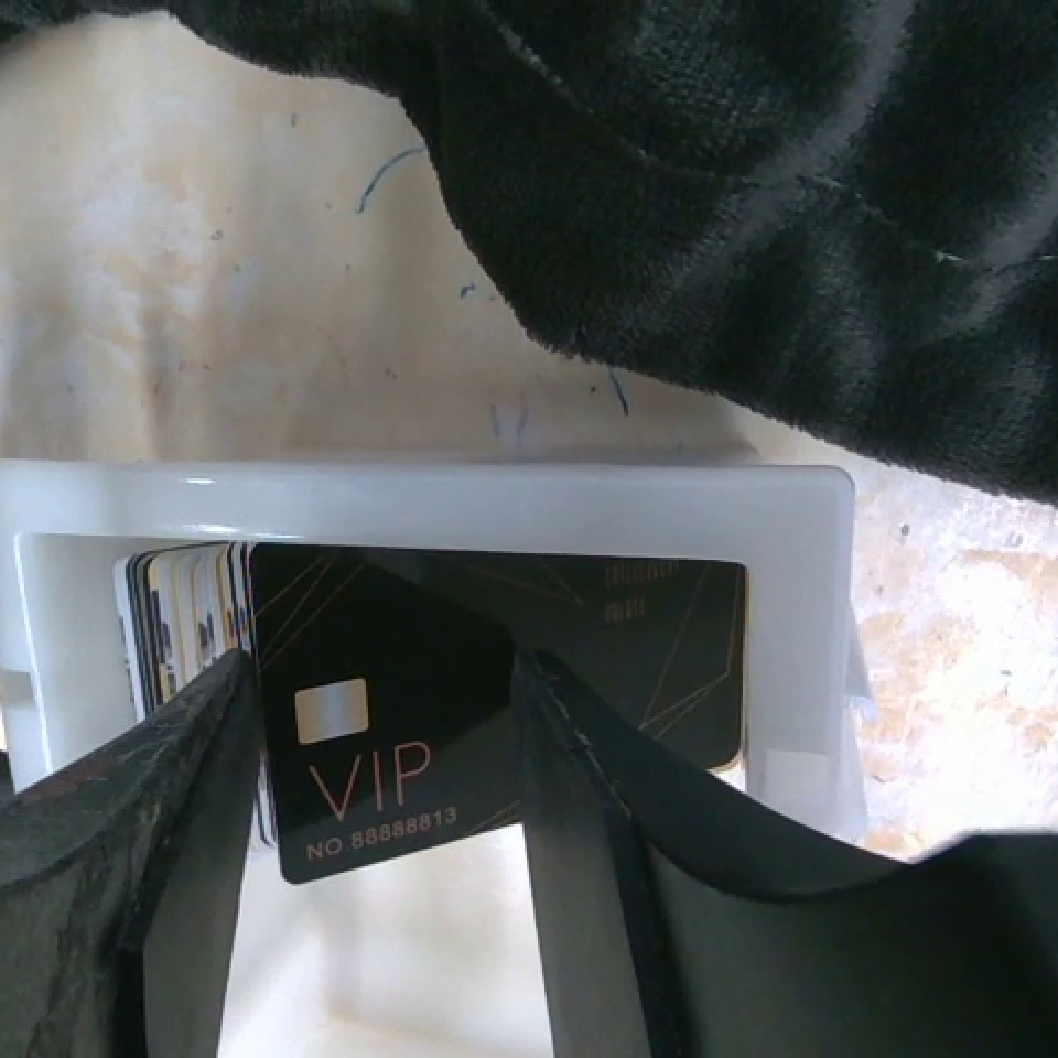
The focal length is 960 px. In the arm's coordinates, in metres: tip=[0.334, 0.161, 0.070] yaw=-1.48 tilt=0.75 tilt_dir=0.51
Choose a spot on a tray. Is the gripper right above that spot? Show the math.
Tray: at (413, 508)
Where the gripper would land: (391, 666)
Gap right in the picture ≈ 0.012 m
Gap up in the picture ≈ 0.029 m
Picture right, in the arm's axes = (cos(yaw), sin(yaw)) = (cos(-1.48), sin(-1.48)) = (0.091, -0.996)
Picture up, in the arm's axes = (-sin(yaw), cos(yaw)) = (0.996, 0.091)
Move = gap right * picture right + gap up * picture up = 0.012 * (0.091, -0.996) + 0.029 * (0.996, 0.091) = (0.030, -0.009) m
Target = tip + move = (0.334, 0.161) + (0.030, -0.009) = (0.364, 0.152) m
Length of the move = sqrt(0.030^2 + (-0.009)^2) = 0.031 m
Lined up (within 0.02 m)? 0.031 >= 0.02, so no
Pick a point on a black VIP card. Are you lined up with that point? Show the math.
Black VIP card: at (386, 761)
Where the gripper would land: (391, 666)
Gap right in the picture ≈ 0.003 m
Gap up in the picture ≈ -0.011 m
Picture right, in the arm's axes = (cos(yaw), sin(yaw)) = (cos(-1.48), sin(-1.48)) = (0.091, -0.996)
Picture up, in the arm's axes = (-sin(yaw), cos(yaw)) = (0.996, 0.091)
Move = gap right * picture right + gap up * picture up = 0.003 * (0.091, -0.996) + (-0.011) * (0.996, 0.091) = (-0.011, -0.004) m
Target = tip + move = (0.334, 0.161) + (-0.011, -0.004) = (0.323, 0.157) m
Length of the move = sqrt((-0.011)^2 + (-0.004)^2) = 0.012 m
Lined up (within 0.02 m)? 0.012 < 0.02, so yes
